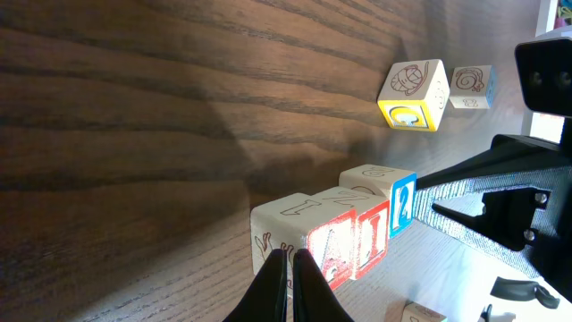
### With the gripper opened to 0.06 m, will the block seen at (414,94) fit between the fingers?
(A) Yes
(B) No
A

